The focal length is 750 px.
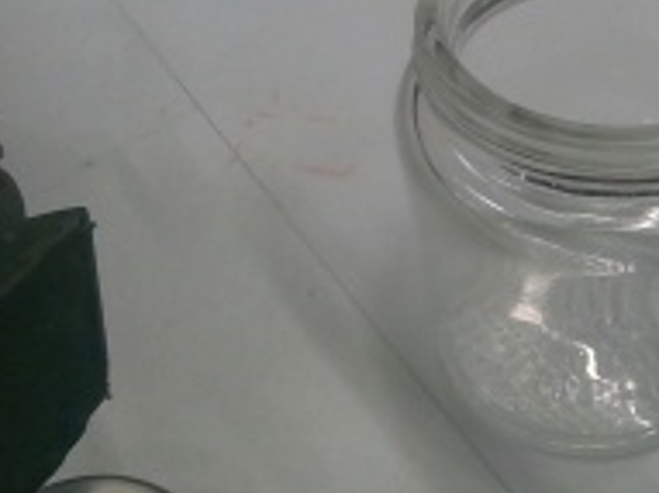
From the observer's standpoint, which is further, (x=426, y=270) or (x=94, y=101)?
(x=94, y=101)

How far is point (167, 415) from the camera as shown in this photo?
20.3 centimetres

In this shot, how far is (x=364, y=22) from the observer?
0.934 ft

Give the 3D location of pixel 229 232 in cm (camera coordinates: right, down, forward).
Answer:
(-3.0, -0.5, 23.5)

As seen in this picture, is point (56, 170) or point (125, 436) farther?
point (56, 170)

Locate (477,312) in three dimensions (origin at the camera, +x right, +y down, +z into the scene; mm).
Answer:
(40, 18, 201)

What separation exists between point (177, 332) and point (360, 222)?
0.06 meters

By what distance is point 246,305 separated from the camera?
21.8 centimetres

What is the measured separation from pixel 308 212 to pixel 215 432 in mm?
72

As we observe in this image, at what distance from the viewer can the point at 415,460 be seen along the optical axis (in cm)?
18.2

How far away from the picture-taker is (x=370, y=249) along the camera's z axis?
0.22m

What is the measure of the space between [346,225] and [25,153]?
0.414ft

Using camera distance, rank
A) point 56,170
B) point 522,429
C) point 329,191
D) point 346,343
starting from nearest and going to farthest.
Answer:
point 522,429, point 346,343, point 329,191, point 56,170

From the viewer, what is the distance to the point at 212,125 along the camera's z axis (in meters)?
0.27

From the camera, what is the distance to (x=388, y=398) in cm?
19.3

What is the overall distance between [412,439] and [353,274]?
0.171 feet

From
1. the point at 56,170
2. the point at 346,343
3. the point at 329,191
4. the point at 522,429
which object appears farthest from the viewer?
the point at 56,170

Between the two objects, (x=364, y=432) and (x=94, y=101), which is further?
(x=94, y=101)

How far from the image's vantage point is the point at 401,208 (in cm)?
22.7

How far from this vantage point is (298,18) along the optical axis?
293mm

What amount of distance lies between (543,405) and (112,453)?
10.9 cm

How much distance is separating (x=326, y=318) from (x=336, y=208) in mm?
39

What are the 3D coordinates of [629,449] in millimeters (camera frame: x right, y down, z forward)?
(70, 47, 172)
